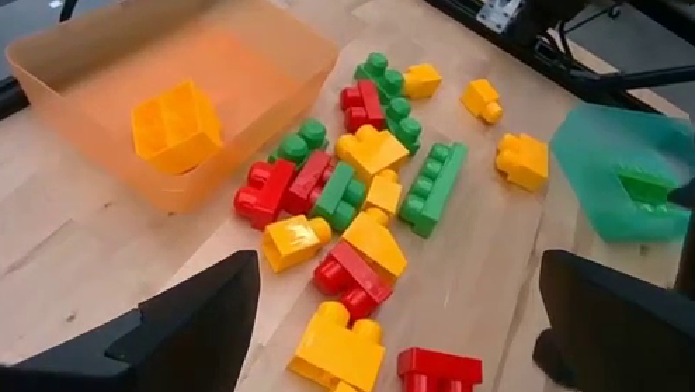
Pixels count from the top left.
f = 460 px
Checking: how far is the point at (41, 228) from my camera right now? 34.9 centimetres
Report the depth value at the point at (542, 59). 72.3 centimetres
How far does the camera sit from the point at (305, 16)? 61.1 centimetres
Say the depth of the point at (434, 323). 40.8 centimetres
Can you measure the point at (138, 136) to the point at (41, 228)? 10.2 centimetres
